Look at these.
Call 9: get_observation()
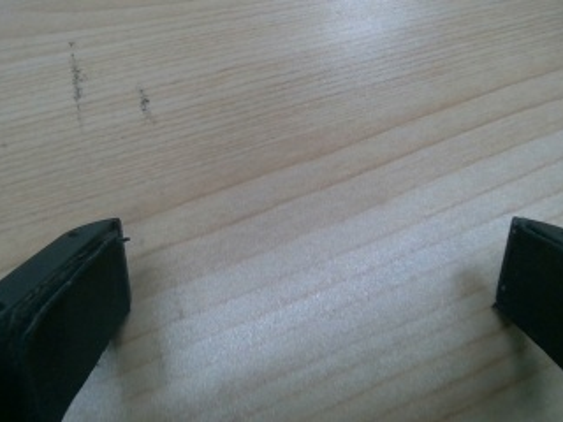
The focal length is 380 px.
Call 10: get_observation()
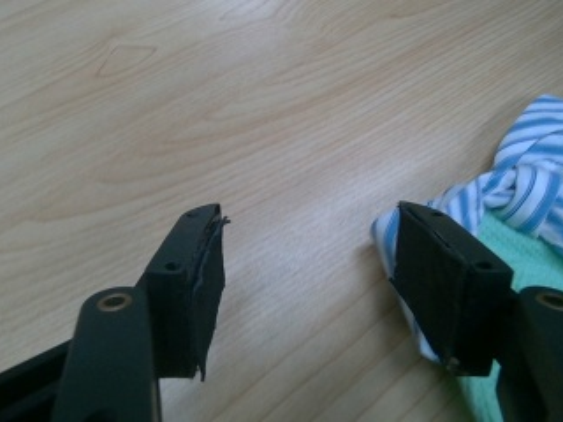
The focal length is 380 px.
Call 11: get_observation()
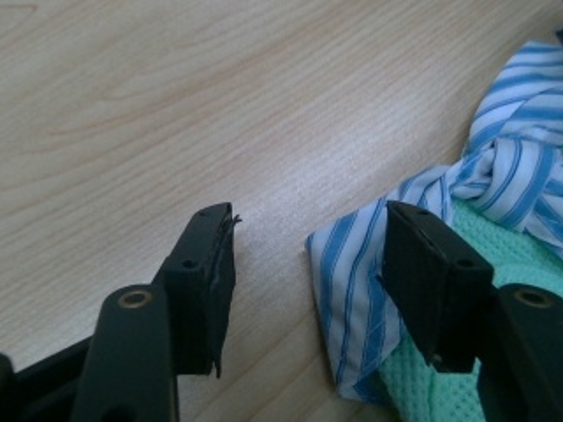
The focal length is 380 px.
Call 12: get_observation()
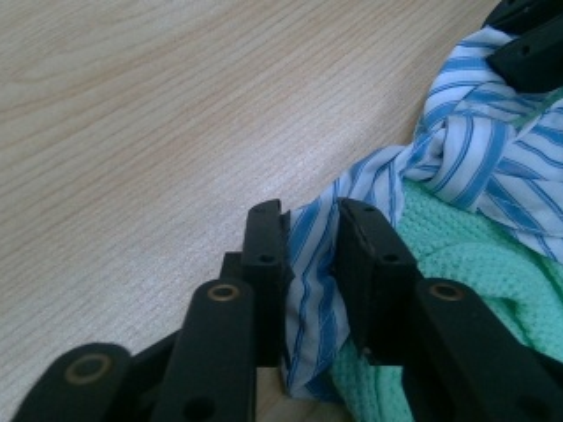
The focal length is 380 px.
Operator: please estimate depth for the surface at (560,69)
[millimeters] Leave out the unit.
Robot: 118
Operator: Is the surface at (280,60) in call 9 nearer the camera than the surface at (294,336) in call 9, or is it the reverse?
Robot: surface at (294,336) in call 9
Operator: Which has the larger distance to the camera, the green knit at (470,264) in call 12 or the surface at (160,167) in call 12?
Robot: surface at (160,167) in call 12
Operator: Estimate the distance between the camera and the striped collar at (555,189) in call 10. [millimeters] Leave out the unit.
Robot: 144
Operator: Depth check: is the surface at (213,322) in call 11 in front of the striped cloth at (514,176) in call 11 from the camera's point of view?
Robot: Yep
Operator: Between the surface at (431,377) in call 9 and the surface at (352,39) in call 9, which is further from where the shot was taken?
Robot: surface at (352,39) in call 9
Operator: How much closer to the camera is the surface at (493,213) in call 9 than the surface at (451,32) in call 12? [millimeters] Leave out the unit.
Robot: 38
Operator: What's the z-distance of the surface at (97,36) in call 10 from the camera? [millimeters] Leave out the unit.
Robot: 183
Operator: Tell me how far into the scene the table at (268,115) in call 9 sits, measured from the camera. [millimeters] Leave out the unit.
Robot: 120
